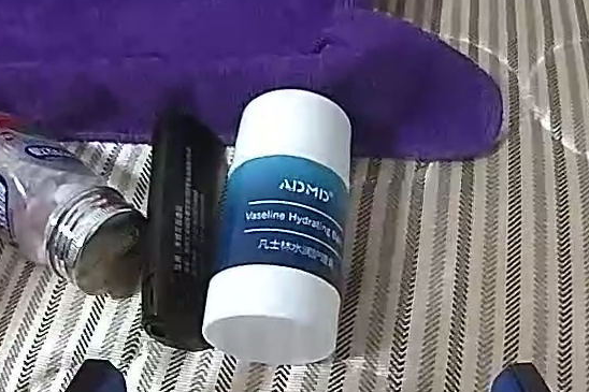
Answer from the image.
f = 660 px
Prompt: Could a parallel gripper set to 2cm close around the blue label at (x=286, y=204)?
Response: no

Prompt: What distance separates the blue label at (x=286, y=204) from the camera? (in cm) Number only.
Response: 17.6

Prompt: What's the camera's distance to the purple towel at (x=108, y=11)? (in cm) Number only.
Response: 28.8

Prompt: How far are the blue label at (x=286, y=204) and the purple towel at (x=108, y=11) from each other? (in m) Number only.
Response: 0.168

